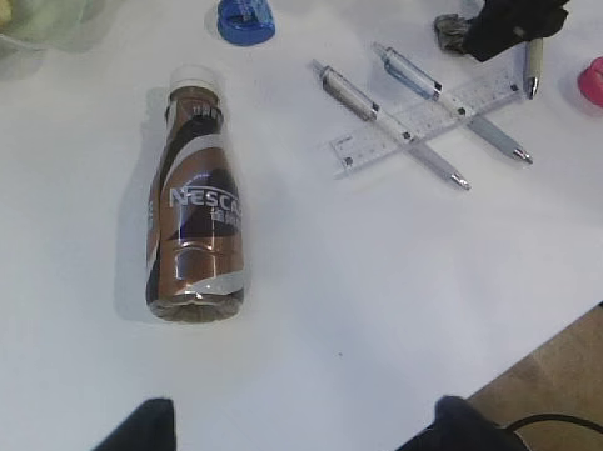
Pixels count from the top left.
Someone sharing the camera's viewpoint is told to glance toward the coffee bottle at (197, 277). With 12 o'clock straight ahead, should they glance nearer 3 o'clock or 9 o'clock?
9 o'clock

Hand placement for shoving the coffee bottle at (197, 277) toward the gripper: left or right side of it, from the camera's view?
left

